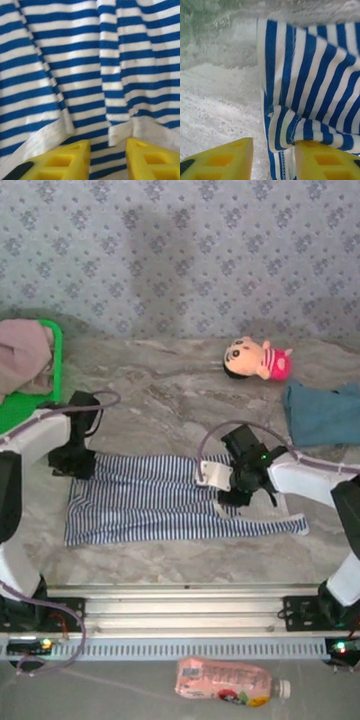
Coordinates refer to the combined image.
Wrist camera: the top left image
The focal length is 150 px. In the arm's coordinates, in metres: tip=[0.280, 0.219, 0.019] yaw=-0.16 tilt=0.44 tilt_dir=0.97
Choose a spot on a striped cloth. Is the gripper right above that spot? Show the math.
Striped cloth: at (106, 56)
Where the gripper would land: (108, 144)
Error right in the image ≈ 0.001 m
Error up in the image ≈ 0.057 m
Image right, in the arm's axes = (cos(yaw), sin(yaw)) = (cos(-0.16), sin(-0.16)) = (0.987, -0.159)
Image up, in the arm's axes = (-sin(yaw), cos(yaw)) = (0.159, 0.987)
Move = error right * image right + error up * image up = 0.001 * (0.987, -0.159) + 0.057 * (0.159, 0.987) = (0.010, 0.056) m
Goal = tip + move = (0.280, 0.219) + (0.010, 0.056) = (0.290, 0.275) m
Length of the move = sqrt(0.010^2 + 0.056^2) = 0.057 m
Lined up (within 0.02 m)? 0.057 >= 0.02, so no
